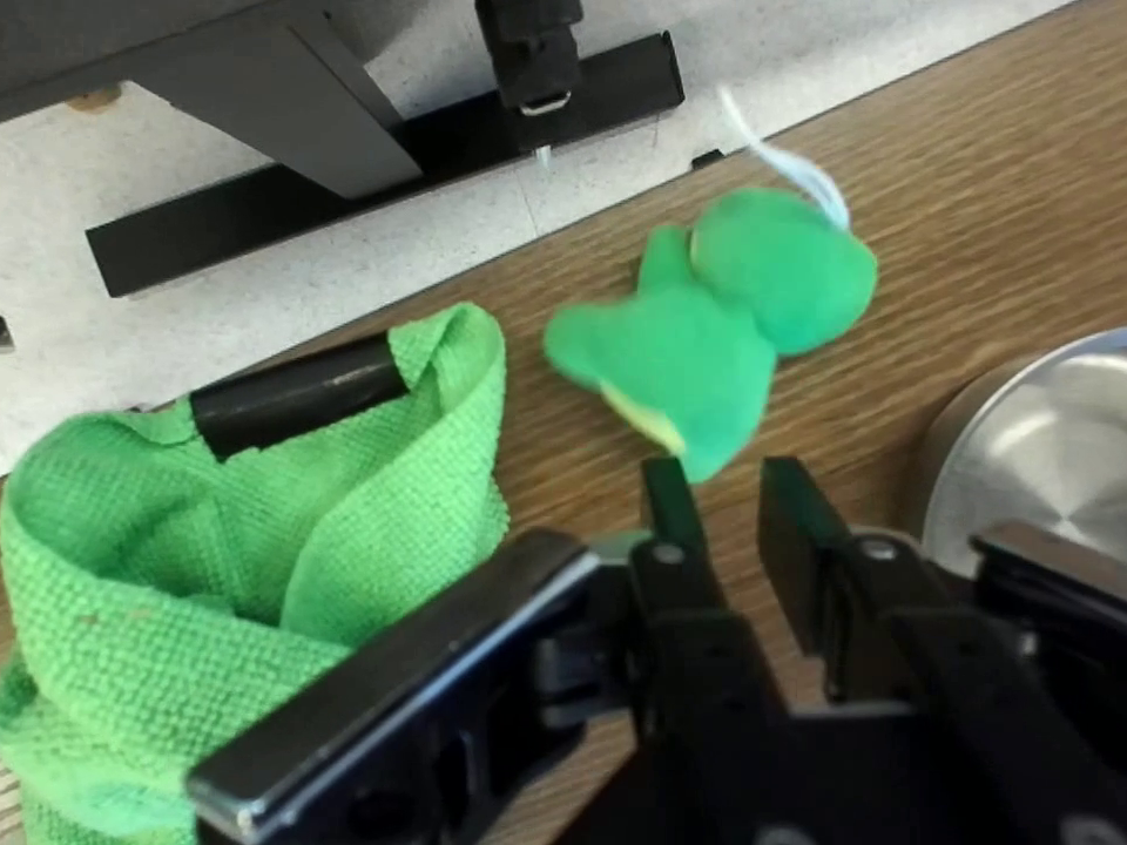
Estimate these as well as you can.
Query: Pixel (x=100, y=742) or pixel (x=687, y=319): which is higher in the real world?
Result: pixel (x=100, y=742)
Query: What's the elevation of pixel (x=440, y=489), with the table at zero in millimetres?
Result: 25 millimeters
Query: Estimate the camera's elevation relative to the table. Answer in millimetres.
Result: 212 millimeters
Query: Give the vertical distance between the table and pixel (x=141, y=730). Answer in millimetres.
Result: 68 millimeters
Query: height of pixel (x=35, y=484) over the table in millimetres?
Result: 53 millimeters
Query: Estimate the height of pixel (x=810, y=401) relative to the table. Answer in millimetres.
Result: 0 millimeters
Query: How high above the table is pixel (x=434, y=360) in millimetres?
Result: 0 millimeters
